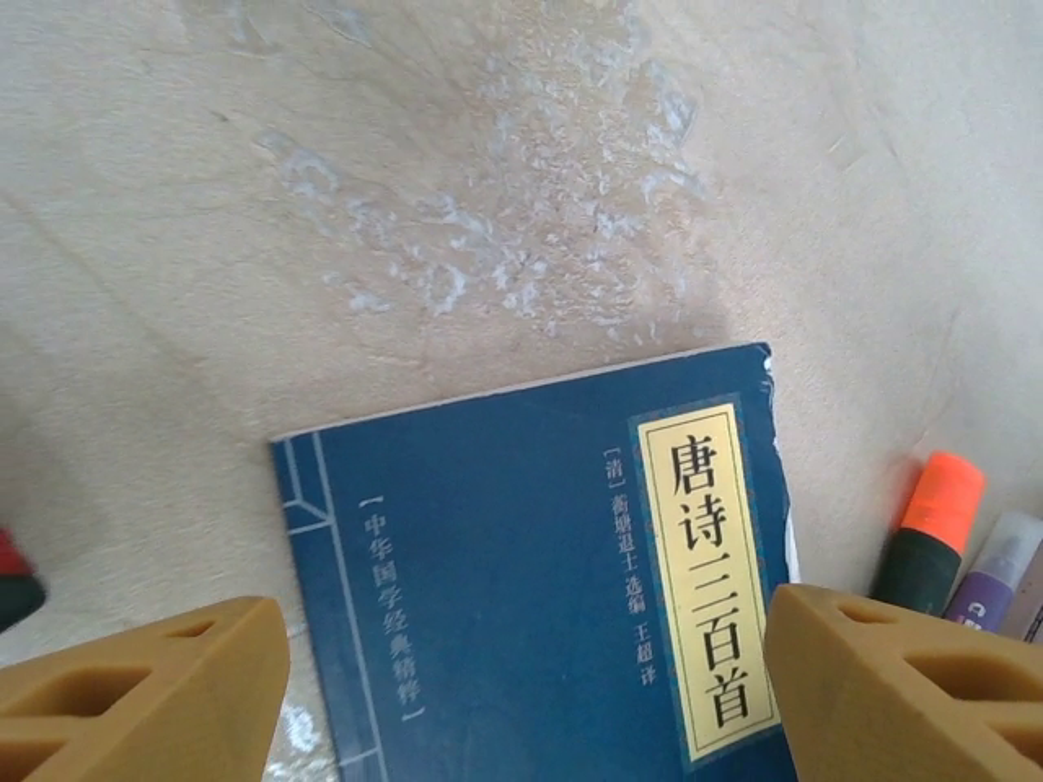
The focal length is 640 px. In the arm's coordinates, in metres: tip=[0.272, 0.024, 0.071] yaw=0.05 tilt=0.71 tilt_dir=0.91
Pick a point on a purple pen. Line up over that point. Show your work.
Purple pen: pixel (998, 562)
Spot straight below the gripper: (410, 560)
Offset right in the image ≈ 0.247 m
Offset up in the image ≈ -0.025 m
Image right, in the arm's axes = (cos(yaw), sin(yaw)) = (cos(0.05), sin(0.05)) = (0.999, 0.050)
Image up, in the arm's axes = (-sin(yaw), cos(yaw)) = (-0.050, 0.999)
Move = offset right × image right + offset up × image up = 0.247 × (0.999, 0.050) + (-0.025) × (-0.050, 0.999) = (0.248, -0.013) m
New position = tip + move = (0.272, 0.024) + (0.248, -0.013) = (0.520, 0.011) m
Distance to move = √(0.248² + (-0.013)²) = 0.248 m
Lined up to begin with (within 0.02 m)? 0.248 ≥ 0.02, so no
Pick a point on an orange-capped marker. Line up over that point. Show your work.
Orange-capped marker: pixel (932, 518)
Spot straight below the gripper: (410, 560)
Offset right in the image ≈ 0.191 m
Offset up in the image ≈ -0.004 m
Image right, in the arm's axes = (cos(yaw), sin(yaw)) = (cos(0.05), sin(0.05)) = (0.999, 0.050)
Image up, in the arm's axes = (-sin(yaw), cos(yaw)) = (-0.050, 0.999)
Move = offset right × image right + offset up × image up = 0.191 × (0.999, 0.050) + (-0.004) × (-0.050, 0.999) = (0.191, 0.006) m
New position = tip + move = (0.272, 0.024) + (0.191, 0.006) = (0.463, 0.030) m
Distance to move = √(0.191² + 0.006²) = 0.191 m
Lined up to begin with (within 0.02 m)? 0.191 ≥ 0.02, so no
